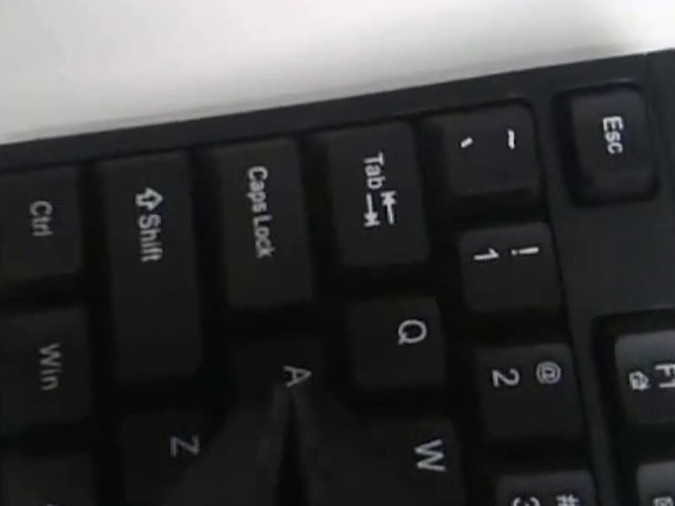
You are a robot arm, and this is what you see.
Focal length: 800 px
Compared with point (96, 46), is point (36, 318) farther from the camera?
Options: Yes | No
-> No
Compared with point (249, 67), is point (542, 344) farther from the camera?
Options: No | Yes
-> No
How far back from the lens is point (178, 436)?
Options: 12.5 cm | 26.4 cm | 56.0 cm
-> 12.5 cm
